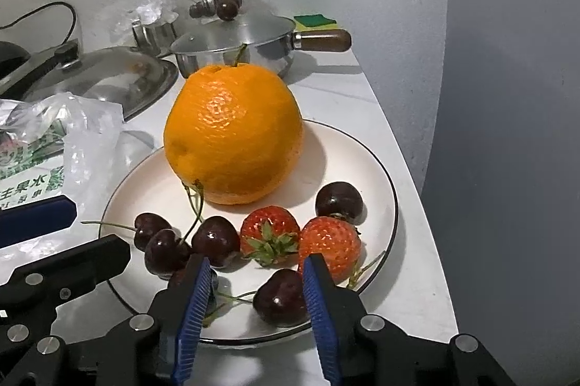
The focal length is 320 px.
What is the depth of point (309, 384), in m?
0.132
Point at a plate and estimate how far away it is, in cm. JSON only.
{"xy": [333, 155], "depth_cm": 23.2}
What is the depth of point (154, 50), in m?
0.574
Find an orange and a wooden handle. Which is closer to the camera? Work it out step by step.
Orange: pixel (235, 125), depth ~ 17.3 cm
Wooden handle: pixel (313, 40), depth ~ 36.1 cm
Depths: 17.3 < 36.1
Answer: orange
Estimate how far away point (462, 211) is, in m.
0.421
